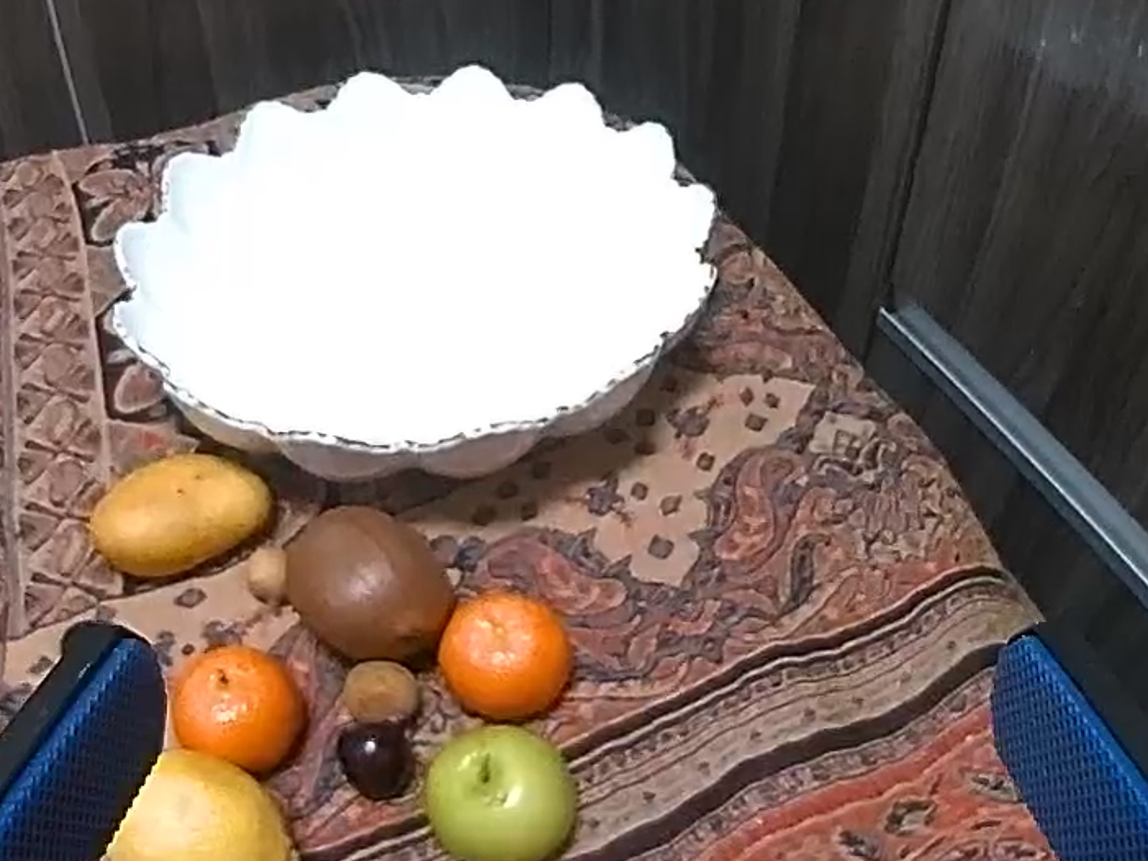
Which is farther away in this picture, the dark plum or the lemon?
dark plum
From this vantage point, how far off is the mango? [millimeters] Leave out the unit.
380
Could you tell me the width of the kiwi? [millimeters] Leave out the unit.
65
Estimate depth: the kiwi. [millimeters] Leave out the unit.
337
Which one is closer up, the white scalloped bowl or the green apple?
green apple
